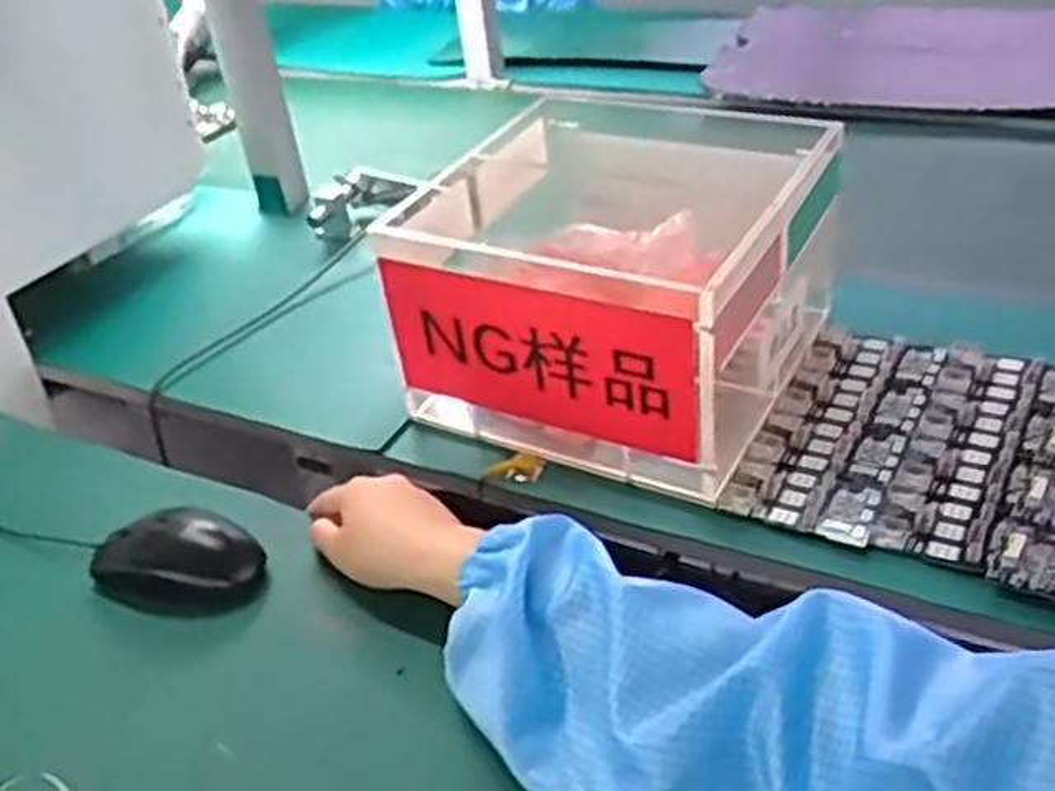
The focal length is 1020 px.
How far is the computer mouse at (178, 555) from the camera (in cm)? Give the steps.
Edges: (92, 556), (266, 566)
True span ≈ 10.8 cm
Span in the image = √((266 − 92)² + (566 − 556)²) = 174 px
Distance = focal length × true span / span in the image = 1020 × 10.8 / 174 = 63.3 cm
